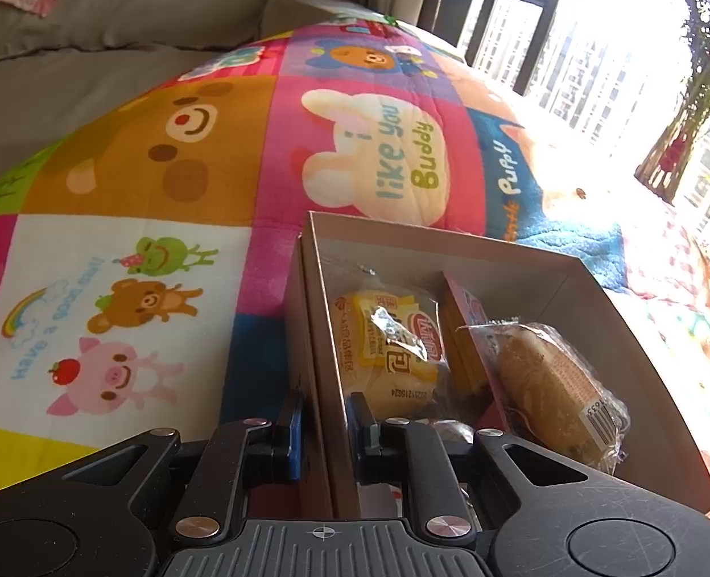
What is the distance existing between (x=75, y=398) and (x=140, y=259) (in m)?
0.130

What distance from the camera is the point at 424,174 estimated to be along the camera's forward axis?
360 mm

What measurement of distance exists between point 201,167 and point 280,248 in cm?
9.6

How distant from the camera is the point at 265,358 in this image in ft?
0.722

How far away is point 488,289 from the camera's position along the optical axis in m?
0.252

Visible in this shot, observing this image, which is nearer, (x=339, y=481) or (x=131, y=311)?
(x=339, y=481)

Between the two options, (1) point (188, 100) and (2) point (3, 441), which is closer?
(2) point (3, 441)

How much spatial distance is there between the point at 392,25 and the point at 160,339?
2.199 feet

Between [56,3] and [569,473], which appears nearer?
[569,473]

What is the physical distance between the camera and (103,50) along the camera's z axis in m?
0.899

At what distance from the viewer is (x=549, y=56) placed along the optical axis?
2434 mm

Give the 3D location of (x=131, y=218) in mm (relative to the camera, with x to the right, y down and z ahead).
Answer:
(-167, -54, 285)

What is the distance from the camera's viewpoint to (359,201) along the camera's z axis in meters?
0.344

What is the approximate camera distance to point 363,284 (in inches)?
8.59

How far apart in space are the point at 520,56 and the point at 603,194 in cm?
288.2

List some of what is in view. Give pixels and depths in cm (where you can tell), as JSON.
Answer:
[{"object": "grey sofa", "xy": [37, 67], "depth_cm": 70.6}, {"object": "open brown cardboard box", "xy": [316, 358], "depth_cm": 14.9}, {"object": "clear-wrapped bun", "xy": [549, 386]}, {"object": "potted plant", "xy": [708, 67]}, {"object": "pink pack", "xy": [469, 318], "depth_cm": 22.1}, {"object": "colourful play mat", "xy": [139, 278], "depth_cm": 25.7}]

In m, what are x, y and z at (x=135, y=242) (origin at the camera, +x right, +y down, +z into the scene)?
(-0.160, -0.035, 0.281)

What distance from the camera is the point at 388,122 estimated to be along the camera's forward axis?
36.9cm
